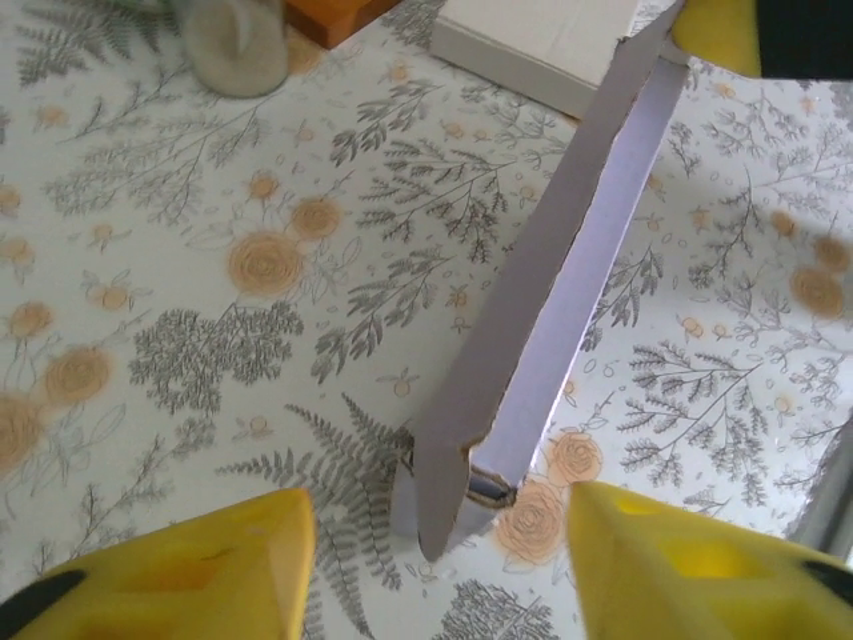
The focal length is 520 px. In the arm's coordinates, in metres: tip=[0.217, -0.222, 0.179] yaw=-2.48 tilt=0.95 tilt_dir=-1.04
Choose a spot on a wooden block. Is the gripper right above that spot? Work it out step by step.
Wooden block: at (327, 20)
Where the gripper would land: (381, 561)
Offset right in the picture ≈ -0.051 m
Offset up in the picture ≈ 0.339 m
Picture right, in the arm's axes = (cos(yaw), sin(yaw)) = (cos(-2.48), sin(-2.48)) = (-0.789, -0.614)
Picture up, in the arm's axes = (-sin(yaw), cos(yaw)) = (0.614, -0.789)
Move = offset right × picture right + offset up × picture up = -0.051 × (-0.789, -0.614) + 0.339 × (0.614, -0.789) = (0.248, -0.236) m
Target = tip + move = (0.217, -0.222) + (0.248, -0.236) = (0.465, -0.458) m
Distance to move = √(0.248² + (-0.236)²) = 0.342 m
Lined up (within 0.02 m)? 0.342 ≥ 0.02, so no
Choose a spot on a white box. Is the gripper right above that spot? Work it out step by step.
White box: at (547, 50)
Where the gripper would land: (381, 561)
Offset right in the picture ≈ 0.102 m
Offset up in the picture ≈ 0.323 m
Picture right, in the arm's axes = (cos(yaw), sin(yaw)) = (cos(-2.48), sin(-2.48)) = (-0.789, -0.614)
Picture up, in the arm's axes = (-sin(yaw), cos(yaw)) = (0.614, -0.789)
Move = offset right × picture right + offset up × picture up = 0.102 × (-0.789, -0.614) + 0.323 × (0.614, -0.789) = (0.118, -0.317) m
Target = tip + move = (0.217, -0.222) + (0.118, -0.317) = (0.335, -0.539) m
Distance to move = √(0.118² + (-0.317)²) = 0.338 m
Lined up (within 0.02 m)? 0.338 ≥ 0.02, so no
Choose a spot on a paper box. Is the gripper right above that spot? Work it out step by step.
Paper box: at (484, 423)
Where the gripper would land: (381, 561)
Offset right in the picture ≈ 0.015 m
Offset up in the picture ≈ 0.024 m
Picture right, in the arm's axes = (cos(yaw), sin(yaw)) = (cos(-2.48), sin(-2.48)) = (-0.789, -0.614)
Picture up, in the arm's axes = (-sin(yaw), cos(yaw)) = (0.614, -0.789)
Move = offset right × picture right + offset up × picture up = 0.015 × (-0.789, -0.614) + 0.024 × (0.614, -0.789) = (0.003, -0.028) m
Target = tip + move = (0.217, -0.222) + (0.003, -0.028) = (0.220, -0.250) m
Distance to move = √(0.003² + (-0.028)²) = 0.028 m
Lined up (within 0.02 m)? 0.028 ≥ 0.02, so no
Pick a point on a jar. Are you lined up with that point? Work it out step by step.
Jar: at (235, 39)
Where the gripper would land: (381, 561)
Offset right in the picture ≈ -0.098 m
Offset up in the picture ≈ 0.273 m
Picture right, in the arm's axes = (cos(yaw), sin(yaw)) = (cos(-2.48), sin(-2.48)) = (-0.789, -0.614)
Picture up, in the arm's axes = (-sin(yaw), cos(yaw)) = (0.614, -0.789)
Move = offset right × picture right + offset up × picture up = -0.098 × (-0.789, -0.614) + 0.273 × (0.614, -0.789) = (0.245, -0.155) m
Target = tip + move = (0.217, -0.222) + (0.245, -0.155) = (0.462, -0.377) m
Distance to move = √(0.245² + (-0.155)²) = 0.290 m
Lined up (within 0.02 m)? 0.290 ≥ 0.02, so no
